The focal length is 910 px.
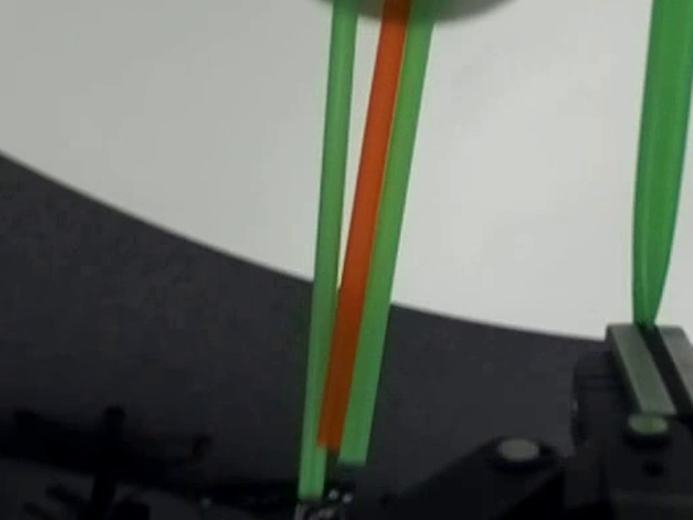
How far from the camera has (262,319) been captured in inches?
93.93

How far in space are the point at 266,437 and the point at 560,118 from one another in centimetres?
275.9

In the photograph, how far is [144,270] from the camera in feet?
7.336

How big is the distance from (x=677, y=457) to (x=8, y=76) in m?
0.458

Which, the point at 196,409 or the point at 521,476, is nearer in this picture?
the point at 521,476

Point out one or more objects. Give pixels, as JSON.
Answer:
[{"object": "green straw", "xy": [673, 40]}]

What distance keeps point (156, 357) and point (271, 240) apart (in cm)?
211.2

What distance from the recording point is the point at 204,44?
1.484 ft

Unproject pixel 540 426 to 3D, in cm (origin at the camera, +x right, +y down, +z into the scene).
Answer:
(61.7, 53.1, 281.4)

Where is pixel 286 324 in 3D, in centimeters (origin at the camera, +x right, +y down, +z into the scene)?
(-15.0, 17.0, 240.3)

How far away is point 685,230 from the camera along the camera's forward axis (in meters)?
0.536

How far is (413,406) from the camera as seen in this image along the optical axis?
276.7 centimetres

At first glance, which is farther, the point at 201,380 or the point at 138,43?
the point at 201,380

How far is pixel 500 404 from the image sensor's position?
2.698m

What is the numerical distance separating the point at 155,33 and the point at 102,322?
212.5cm

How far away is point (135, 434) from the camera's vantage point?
319.8 centimetres

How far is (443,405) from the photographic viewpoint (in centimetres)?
274.2

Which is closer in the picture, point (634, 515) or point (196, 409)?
point (634, 515)
